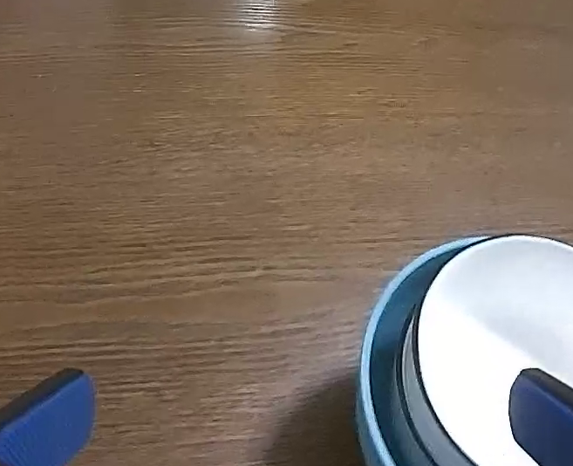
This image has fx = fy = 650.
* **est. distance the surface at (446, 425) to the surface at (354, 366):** 10.9 cm
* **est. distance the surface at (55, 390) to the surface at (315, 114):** 33.1 cm
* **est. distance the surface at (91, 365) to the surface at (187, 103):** 19.2 cm
